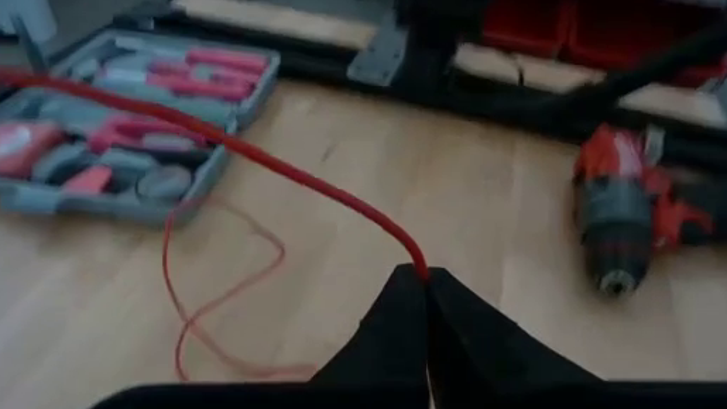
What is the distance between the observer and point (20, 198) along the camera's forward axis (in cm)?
32.9

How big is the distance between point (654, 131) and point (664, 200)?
0.066 m

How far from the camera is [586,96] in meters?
0.449

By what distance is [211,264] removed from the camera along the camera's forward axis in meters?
0.329

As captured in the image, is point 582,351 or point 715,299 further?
point 715,299

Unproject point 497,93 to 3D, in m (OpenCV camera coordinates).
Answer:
(0.146, -0.120, 0.491)

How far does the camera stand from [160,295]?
30.8 cm

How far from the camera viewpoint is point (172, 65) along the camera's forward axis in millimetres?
490

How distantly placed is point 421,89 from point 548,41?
136.2 centimetres

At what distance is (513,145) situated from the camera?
1.504ft

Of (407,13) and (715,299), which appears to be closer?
(715,299)

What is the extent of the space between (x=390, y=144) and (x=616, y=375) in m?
0.271

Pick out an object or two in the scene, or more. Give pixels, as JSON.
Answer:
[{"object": "red cords", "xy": [290, 171]}]

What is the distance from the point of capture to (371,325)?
75 millimetres

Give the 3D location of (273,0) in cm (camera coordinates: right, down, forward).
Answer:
(-54.1, -123.0, 278.8)

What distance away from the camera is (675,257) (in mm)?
356

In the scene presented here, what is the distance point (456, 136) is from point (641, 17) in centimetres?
161.2
